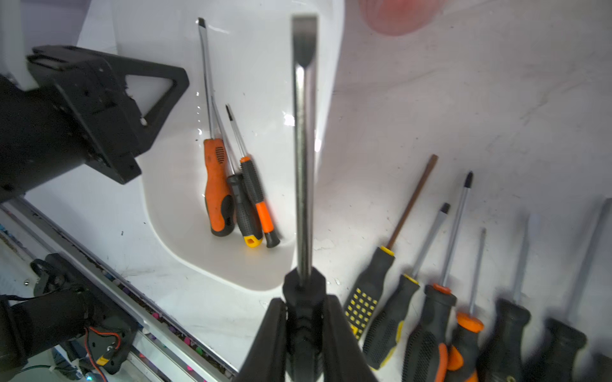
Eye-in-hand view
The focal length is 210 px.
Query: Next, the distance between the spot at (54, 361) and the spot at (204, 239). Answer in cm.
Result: Just about 33.3 centimeters.
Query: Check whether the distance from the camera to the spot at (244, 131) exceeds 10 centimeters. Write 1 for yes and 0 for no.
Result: 1
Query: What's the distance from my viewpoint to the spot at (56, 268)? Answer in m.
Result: Looks like 0.325 meters.
